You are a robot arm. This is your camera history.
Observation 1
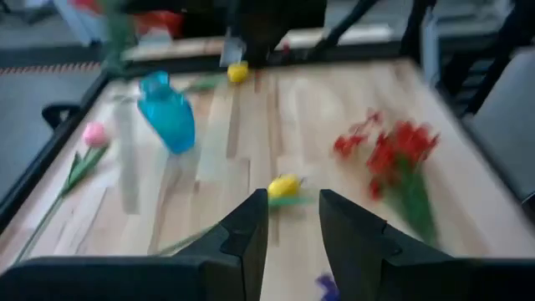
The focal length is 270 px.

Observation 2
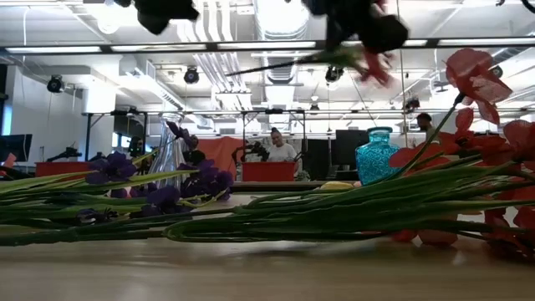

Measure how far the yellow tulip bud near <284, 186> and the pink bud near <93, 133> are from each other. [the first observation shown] about 37.2 centimetres
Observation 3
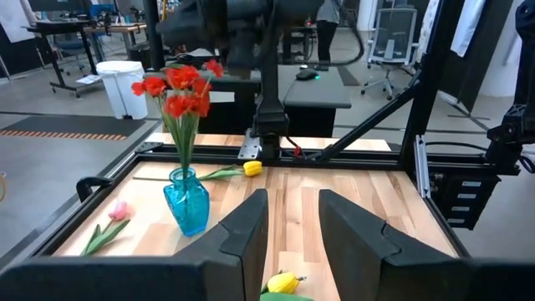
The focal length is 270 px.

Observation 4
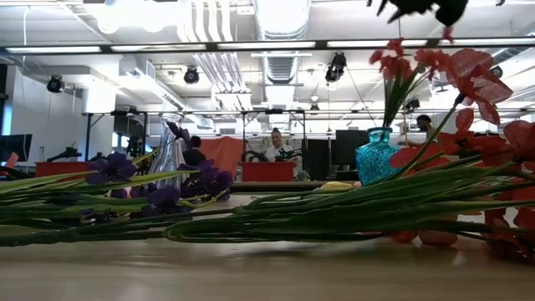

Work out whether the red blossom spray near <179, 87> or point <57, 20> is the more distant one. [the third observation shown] point <57, 20>
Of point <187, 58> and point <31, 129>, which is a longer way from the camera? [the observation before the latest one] point <31, 129>
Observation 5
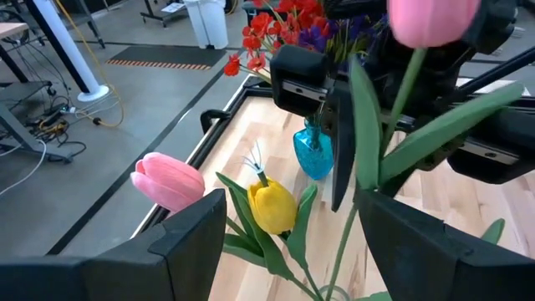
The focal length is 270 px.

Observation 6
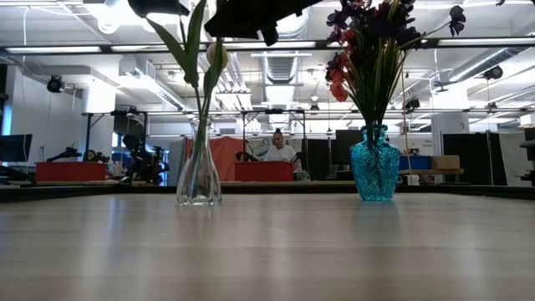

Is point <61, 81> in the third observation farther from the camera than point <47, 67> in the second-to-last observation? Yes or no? yes
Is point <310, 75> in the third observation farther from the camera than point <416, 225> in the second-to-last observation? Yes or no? yes
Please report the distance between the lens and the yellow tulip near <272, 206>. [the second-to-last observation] about 18.5 centimetres
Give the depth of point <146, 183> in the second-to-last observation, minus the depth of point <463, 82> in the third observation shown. -320.7 centimetres
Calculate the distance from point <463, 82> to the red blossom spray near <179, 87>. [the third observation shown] about 400.4 centimetres
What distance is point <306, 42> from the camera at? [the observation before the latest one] about 32.3 centimetres
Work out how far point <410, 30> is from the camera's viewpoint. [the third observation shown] about 349.4 centimetres
